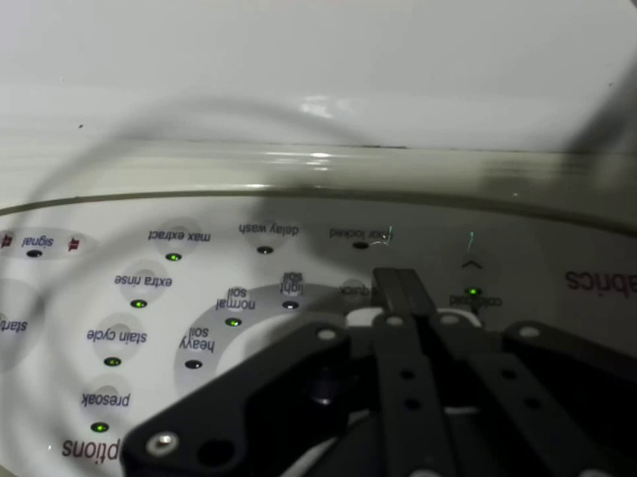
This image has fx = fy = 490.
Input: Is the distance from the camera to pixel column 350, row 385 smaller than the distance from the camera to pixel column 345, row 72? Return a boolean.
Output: True
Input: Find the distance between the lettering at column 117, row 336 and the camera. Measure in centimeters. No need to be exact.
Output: 18cm.
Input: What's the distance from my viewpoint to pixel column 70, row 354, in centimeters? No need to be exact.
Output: 17cm.
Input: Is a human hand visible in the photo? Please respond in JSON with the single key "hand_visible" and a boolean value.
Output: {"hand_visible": false}
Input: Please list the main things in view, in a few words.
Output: Appliance control panel, indicator lights, printed labels, black gripper
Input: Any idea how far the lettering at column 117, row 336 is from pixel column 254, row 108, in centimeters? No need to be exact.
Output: 11cm.
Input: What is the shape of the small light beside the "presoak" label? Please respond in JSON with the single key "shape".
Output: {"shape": "oval"}
